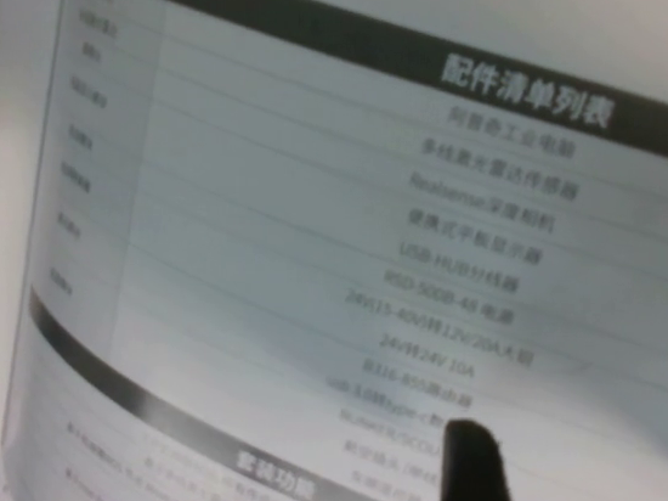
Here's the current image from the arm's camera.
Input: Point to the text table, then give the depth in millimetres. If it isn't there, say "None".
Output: (464, 215), 109 millimetres
